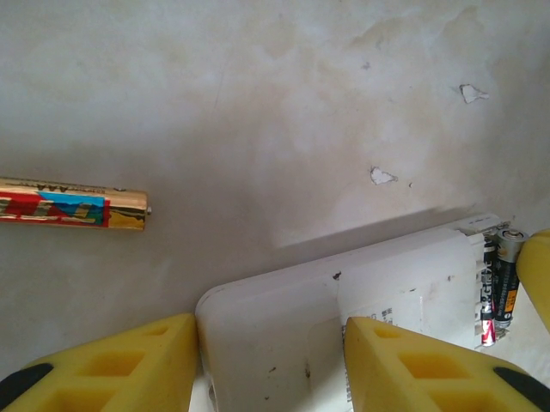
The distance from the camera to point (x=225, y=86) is 9 cm.
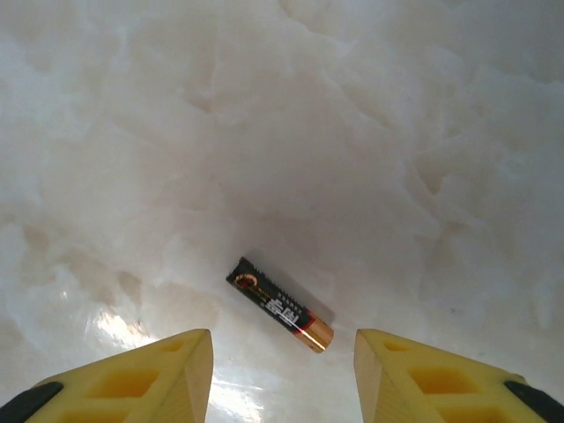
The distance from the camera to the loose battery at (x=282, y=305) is 12 cm.
